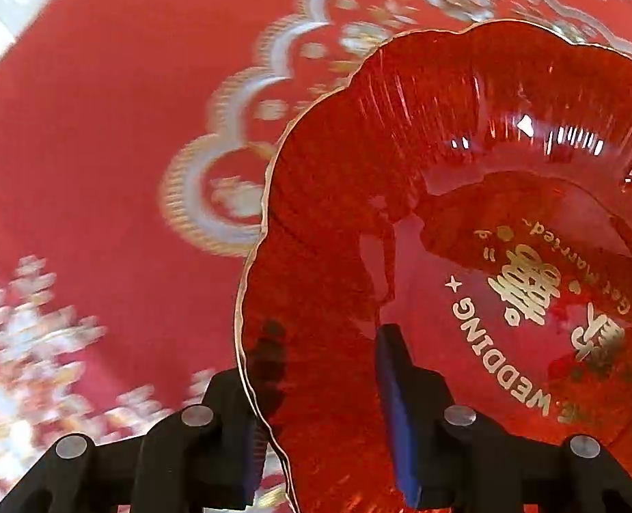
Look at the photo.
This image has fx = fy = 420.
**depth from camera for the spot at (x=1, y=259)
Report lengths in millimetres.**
~167 millimetres.

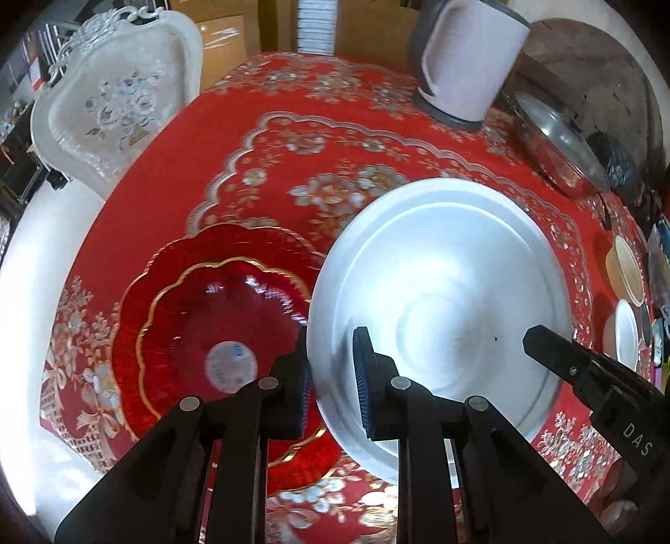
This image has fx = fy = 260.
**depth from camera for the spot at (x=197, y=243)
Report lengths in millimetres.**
~184 millimetres.

